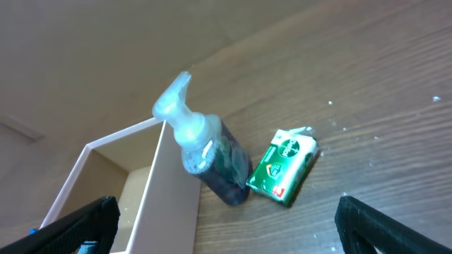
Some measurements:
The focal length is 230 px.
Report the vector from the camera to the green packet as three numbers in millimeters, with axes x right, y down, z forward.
[74, 51, 268]
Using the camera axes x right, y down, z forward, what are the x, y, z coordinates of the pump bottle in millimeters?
[-13, 35, 243]
